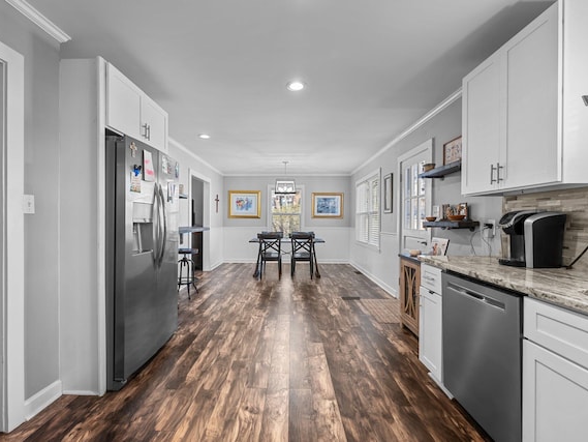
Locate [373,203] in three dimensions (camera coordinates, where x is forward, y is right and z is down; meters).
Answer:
(6.39, 1.62, -0.36)

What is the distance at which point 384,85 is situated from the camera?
9.32 feet

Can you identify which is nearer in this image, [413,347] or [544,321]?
[544,321]

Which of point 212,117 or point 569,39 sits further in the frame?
point 212,117

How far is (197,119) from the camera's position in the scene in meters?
3.78

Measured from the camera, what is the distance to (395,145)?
4.88 m

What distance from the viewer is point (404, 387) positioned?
7.19ft

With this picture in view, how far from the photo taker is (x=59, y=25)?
193cm

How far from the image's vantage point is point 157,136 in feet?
9.22

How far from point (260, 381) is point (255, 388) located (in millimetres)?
100

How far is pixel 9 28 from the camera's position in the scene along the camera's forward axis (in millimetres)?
1680

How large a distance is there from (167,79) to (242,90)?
662mm

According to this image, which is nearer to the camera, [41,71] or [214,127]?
[41,71]

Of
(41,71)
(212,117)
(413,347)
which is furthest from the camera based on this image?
(212,117)

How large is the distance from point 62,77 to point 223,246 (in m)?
6.45

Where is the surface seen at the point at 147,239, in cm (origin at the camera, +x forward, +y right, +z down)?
(241, -116, 15)

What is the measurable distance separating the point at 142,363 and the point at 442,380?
2.18m

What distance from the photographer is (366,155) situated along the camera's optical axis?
6.00 m

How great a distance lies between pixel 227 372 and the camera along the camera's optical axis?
2.36 meters

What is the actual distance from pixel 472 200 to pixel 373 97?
137 cm

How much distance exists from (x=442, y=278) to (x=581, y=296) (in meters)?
0.91

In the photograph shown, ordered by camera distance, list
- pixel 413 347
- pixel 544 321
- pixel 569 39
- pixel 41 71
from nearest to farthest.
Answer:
pixel 544 321
pixel 569 39
pixel 41 71
pixel 413 347

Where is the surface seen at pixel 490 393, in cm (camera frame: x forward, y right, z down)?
(160, 100, 88)
